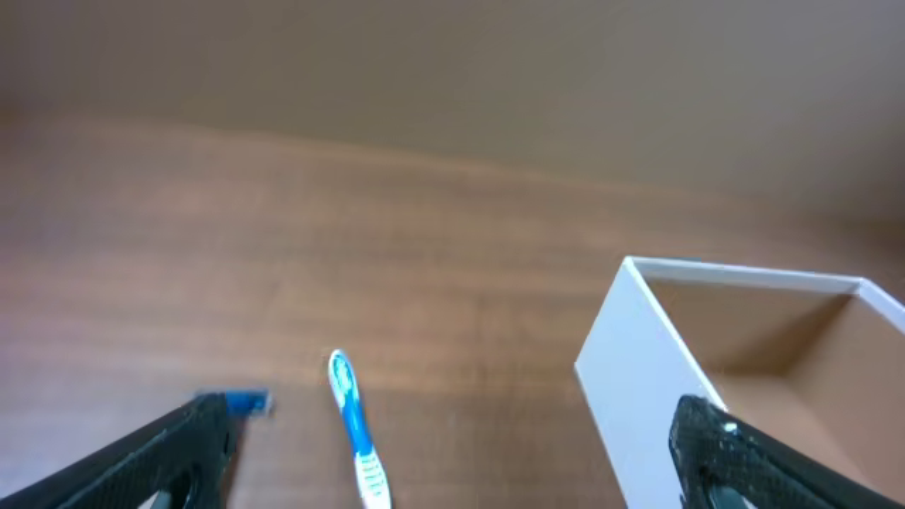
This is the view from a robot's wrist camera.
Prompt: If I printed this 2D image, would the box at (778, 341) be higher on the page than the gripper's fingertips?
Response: yes

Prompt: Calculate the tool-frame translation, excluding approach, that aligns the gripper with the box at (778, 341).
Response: right: 10 in, then down: 5 in

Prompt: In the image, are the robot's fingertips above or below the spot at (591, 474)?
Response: above

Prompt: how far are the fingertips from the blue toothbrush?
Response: about 8 in

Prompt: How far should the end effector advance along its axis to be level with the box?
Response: about 8 in

